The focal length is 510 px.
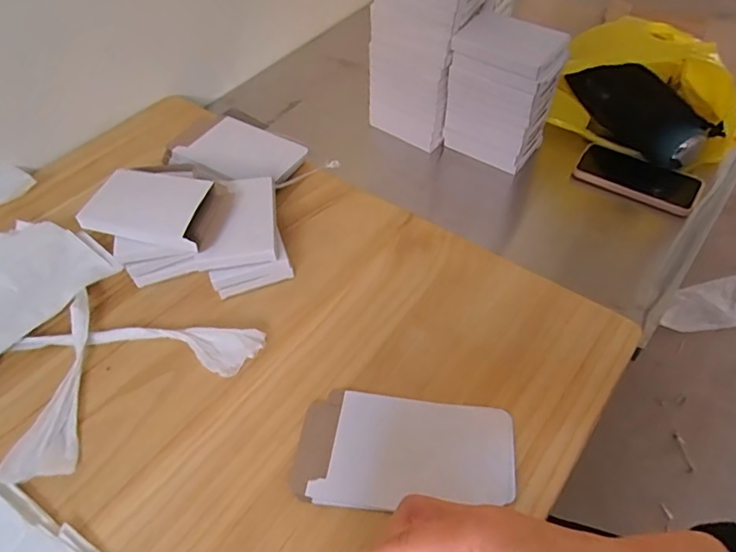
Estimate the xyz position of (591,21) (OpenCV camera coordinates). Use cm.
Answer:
(46.5, -52.9, 107.0)

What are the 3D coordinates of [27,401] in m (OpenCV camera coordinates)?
(-0.337, 0.124, 0.508)

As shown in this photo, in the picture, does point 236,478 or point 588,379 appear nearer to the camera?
point 236,478

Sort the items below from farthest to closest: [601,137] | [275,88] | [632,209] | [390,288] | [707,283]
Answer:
1. [707,283]
2. [275,88]
3. [601,137]
4. [632,209]
5. [390,288]

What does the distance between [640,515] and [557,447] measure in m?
0.612

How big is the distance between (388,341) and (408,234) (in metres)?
0.158

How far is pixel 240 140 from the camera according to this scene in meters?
0.741

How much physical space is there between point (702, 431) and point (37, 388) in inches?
44.10

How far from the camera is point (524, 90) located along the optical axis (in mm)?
667

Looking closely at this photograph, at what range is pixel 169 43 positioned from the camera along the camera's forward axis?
0.935 metres

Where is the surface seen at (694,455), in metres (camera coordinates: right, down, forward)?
(0.623, 0.344, 0.982)

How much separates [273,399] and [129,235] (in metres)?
0.242

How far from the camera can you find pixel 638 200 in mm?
731

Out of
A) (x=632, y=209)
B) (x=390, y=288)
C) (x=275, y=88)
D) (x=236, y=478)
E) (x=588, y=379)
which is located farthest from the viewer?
(x=275, y=88)

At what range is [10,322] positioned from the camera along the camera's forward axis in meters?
0.550

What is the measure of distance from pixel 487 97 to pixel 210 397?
0.520 meters

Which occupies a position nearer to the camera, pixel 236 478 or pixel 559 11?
pixel 236 478

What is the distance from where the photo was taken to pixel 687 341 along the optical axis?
3.696 feet

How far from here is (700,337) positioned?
3.717 feet

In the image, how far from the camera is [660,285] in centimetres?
63.8

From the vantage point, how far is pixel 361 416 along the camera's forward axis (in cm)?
48.1

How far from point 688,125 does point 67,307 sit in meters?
0.843

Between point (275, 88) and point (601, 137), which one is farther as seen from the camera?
point (275, 88)
